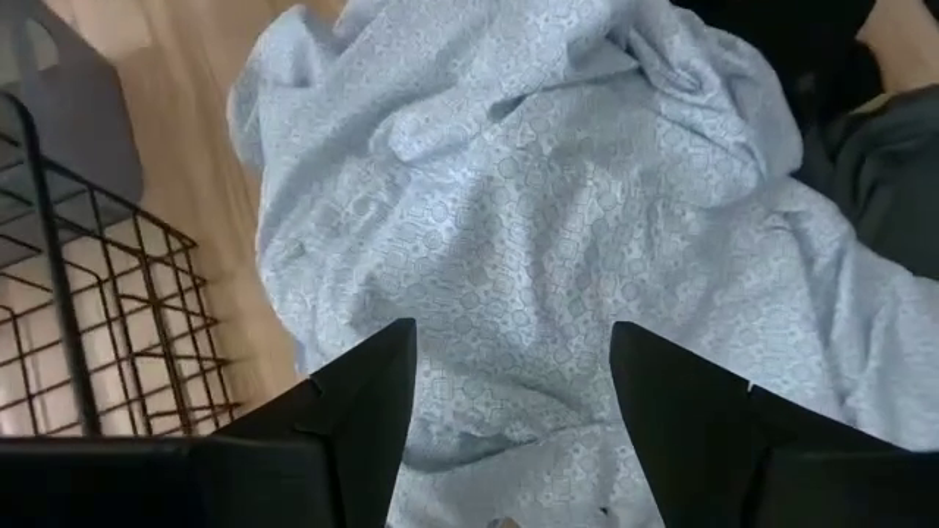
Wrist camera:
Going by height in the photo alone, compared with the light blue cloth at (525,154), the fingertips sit lower.
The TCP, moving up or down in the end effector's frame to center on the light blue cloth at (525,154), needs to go 3.2 centimetres up.
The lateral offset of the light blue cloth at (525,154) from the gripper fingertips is 1.2 centimetres right.
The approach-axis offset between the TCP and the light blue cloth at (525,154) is 10.7 centimetres.
